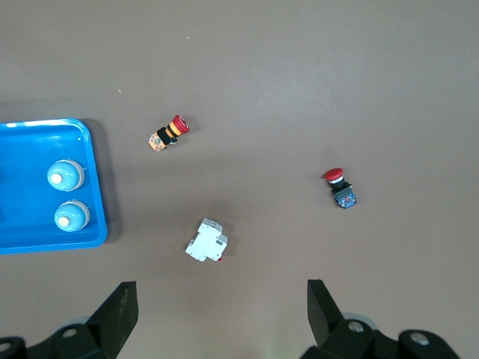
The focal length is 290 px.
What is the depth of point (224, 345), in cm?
67.7
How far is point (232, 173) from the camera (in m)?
0.59
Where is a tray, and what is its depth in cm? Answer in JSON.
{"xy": [29, 149], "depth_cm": 58.8}
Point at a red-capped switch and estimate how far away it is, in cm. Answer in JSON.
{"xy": [340, 188], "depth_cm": 57.4}
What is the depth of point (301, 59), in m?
0.55
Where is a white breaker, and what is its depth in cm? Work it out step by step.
Position in the image: (206, 241)
Opposite edges: (199, 260), (220, 224)
Size in the image = √((220 − 199)² + (260 − 224)²) = 42 px
Real size ≈ 8.4 cm
Distance = focal length × real size ÷ size in the image = 290 × 8.4 ÷ 42 = 58.0 cm
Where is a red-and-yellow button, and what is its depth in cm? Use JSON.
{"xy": [167, 134], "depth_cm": 55.3}
